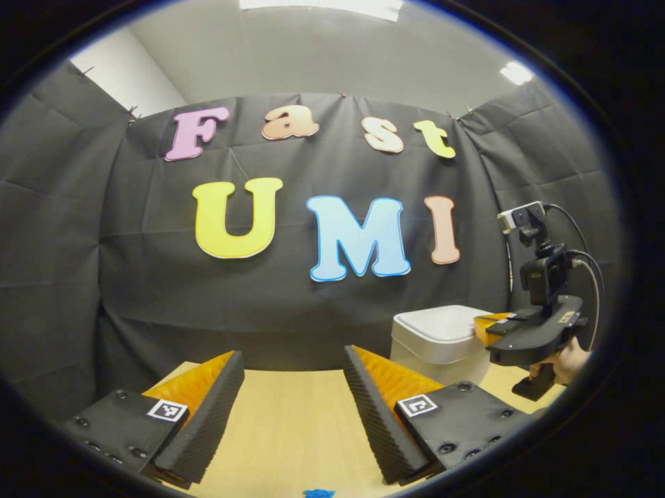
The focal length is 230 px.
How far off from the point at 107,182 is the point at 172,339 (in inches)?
37.93

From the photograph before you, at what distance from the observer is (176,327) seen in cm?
64.8

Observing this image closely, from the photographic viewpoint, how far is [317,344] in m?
0.727

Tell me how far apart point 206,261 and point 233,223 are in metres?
0.190

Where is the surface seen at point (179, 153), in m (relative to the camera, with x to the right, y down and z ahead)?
(-0.682, -0.529, 0.757)

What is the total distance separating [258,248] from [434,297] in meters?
0.751

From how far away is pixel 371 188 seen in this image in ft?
2.964

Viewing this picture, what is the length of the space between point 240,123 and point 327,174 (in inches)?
20.41

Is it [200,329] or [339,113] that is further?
[339,113]

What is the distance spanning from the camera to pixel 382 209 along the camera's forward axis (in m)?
0.865

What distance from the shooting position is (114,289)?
0.590 metres

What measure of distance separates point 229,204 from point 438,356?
0.840 metres

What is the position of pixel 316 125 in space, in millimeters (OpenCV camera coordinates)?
(-45, -665, 900)

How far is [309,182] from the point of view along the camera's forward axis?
851 millimetres

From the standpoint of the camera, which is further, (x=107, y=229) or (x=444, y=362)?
(x=107, y=229)

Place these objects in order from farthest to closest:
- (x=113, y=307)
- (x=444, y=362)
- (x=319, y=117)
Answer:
1. (x=319, y=117)
2. (x=113, y=307)
3. (x=444, y=362)

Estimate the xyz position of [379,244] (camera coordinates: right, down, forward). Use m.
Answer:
(0.180, -0.020, 0.836)

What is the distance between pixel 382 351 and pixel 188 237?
2.931 ft

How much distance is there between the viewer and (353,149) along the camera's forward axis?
910 millimetres

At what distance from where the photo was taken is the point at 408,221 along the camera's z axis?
2.942ft

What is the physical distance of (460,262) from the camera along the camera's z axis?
0.926 metres

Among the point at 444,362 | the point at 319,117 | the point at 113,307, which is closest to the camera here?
the point at 444,362

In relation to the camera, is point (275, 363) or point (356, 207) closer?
point (275, 363)
